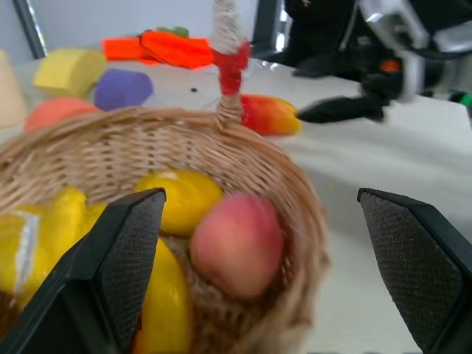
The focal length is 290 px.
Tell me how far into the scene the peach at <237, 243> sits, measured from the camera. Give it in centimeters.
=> 18.1 cm
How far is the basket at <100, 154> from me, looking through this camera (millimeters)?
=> 230 mm
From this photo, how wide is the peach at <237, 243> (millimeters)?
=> 59 mm
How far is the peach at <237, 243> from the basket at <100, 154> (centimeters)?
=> 13.3 cm
